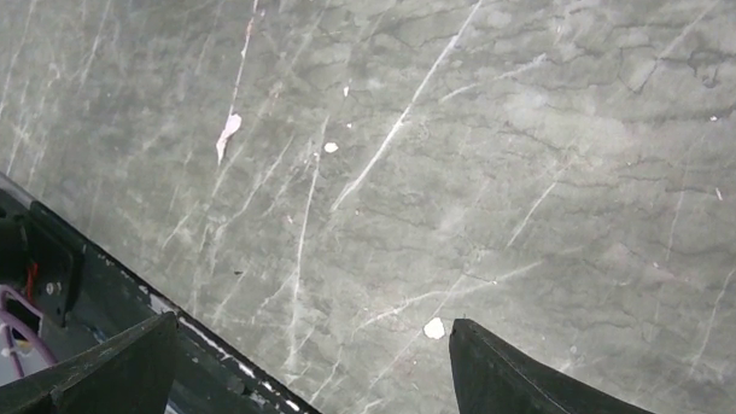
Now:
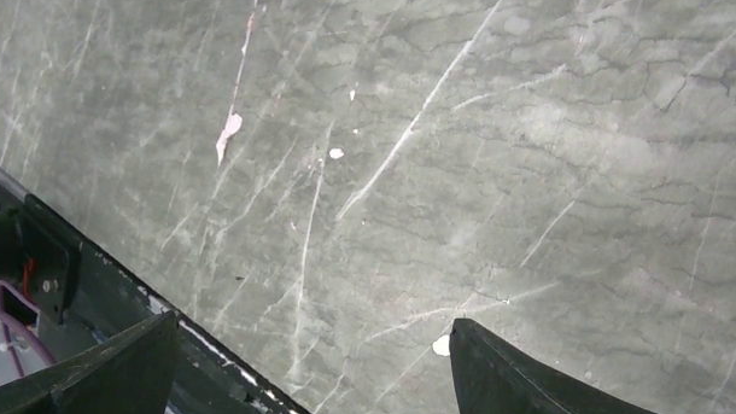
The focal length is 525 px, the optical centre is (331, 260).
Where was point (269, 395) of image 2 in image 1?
[266, 386]
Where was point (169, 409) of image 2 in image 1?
[169, 407]
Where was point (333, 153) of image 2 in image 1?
[328, 147]
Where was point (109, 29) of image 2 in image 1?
[115, 39]
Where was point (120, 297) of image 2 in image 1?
[121, 297]
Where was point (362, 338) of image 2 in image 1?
[356, 325]
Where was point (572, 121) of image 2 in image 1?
[552, 106]
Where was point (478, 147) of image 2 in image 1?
[465, 135]
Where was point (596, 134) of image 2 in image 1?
[575, 118]
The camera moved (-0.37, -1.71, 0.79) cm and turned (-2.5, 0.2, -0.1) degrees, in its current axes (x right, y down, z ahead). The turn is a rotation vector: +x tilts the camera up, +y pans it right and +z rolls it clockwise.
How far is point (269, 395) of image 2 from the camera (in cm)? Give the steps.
In image 1: (266, 386)
Lens distortion: small
With the camera's turn undone = (266, 386) rotated by (2.5, -0.2, 0.1) degrees = (265, 362)
Parallax in y = 362 − 395 = -33 px
Pixels from centre = 362 − 260 = 102 px
Depth = (focal length × move down − pixels from centre × move ahead) ÷ parallax = (525 × (-1.71) − 102 × 0.79) ÷ (-33) = (-897.75 − 80.58) ÷ (-33) = -978.33 ÷ (-33) = 29.6 cm
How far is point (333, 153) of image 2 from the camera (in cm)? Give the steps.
In image 1: (328, 147)
Lens distortion: small
With the camera's turn undone = (328, 147) rotated by (2.5, -0.2, 0.1) degrees = (326, 123)
Parallax in y = 123 − 153 = -30 px
Pixels from centre = 123 − 260 = -137 px
Depth = (focal length × move down − pixels from centre × move ahead) ÷ parallax = (525 × (-1.71) − (-137) × 0.79) ÷ (-30) = (-897.75 − (-108.23)) ÷ (-30) = -789.52 ÷ (-30) = 26.3 cm
